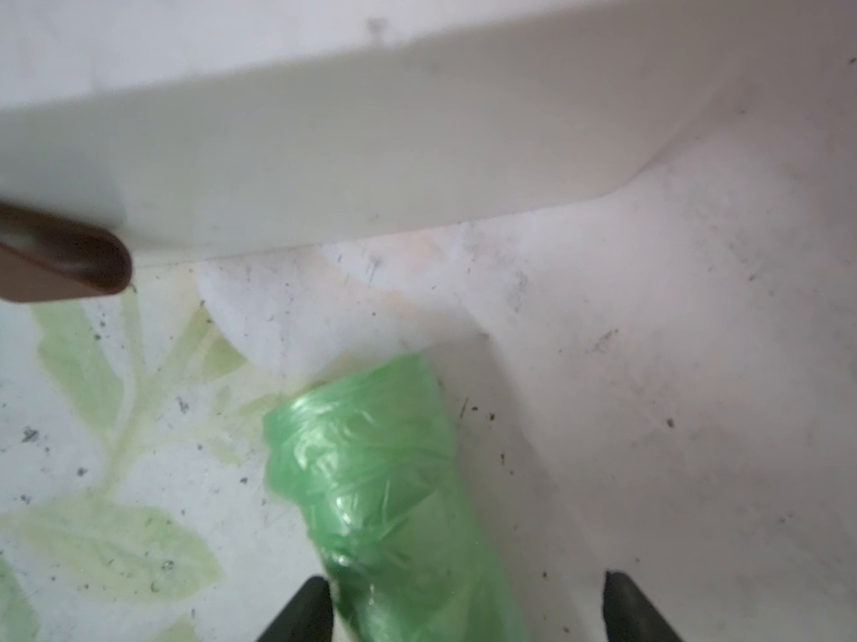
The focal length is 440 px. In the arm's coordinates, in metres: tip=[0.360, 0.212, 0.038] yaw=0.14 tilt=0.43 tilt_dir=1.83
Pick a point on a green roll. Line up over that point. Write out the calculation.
Green roll: at (385, 477)
Where the gripper would land: (468, 593)
Error right in the picture ≈ -0.017 m
Error up in the picture ≈ 0.026 m
Picture right, in the arm's axes = (cos(yaw), sin(yaw)) = (cos(0.14), sin(0.14)) = (0.990, 0.140)
Picture up, in the arm's axes = (-sin(yaw), cos(yaw)) = (-0.140, 0.990)
Move = error right * picture right + error up * picture up = -0.017 * (0.990, 0.140) + 0.026 * (-0.140, 0.990) = (-0.020, 0.023) m
New position = tip + move = (0.360, 0.212) + (-0.020, 0.023) = (0.340, 0.235) m
Distance to move = sqrt((-0.020)^2 + 0.023^2) = 0.030 m
Lined up already (within 0.02 m)? 0.030 >= 0.02, so no
